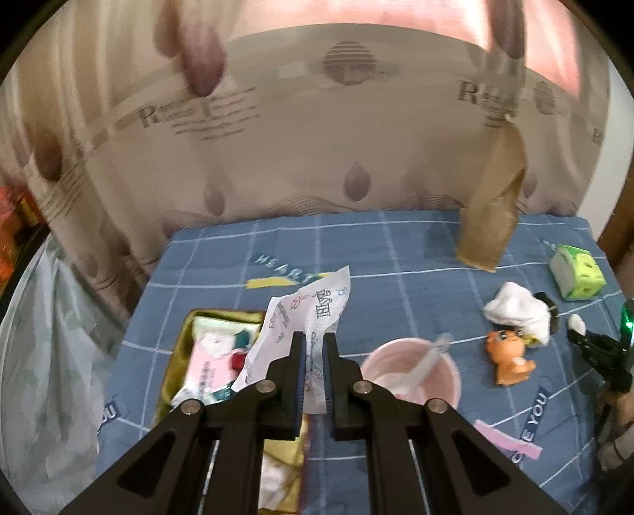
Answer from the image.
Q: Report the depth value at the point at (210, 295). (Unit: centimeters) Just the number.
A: 37.0
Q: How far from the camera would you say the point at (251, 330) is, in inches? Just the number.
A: 11.7
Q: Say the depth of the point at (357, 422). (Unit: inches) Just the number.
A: 2.6
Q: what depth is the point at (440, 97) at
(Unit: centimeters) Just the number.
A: 28.1
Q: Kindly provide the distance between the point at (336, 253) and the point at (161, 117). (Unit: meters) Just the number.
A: 0.399
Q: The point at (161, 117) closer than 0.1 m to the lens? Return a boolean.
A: false
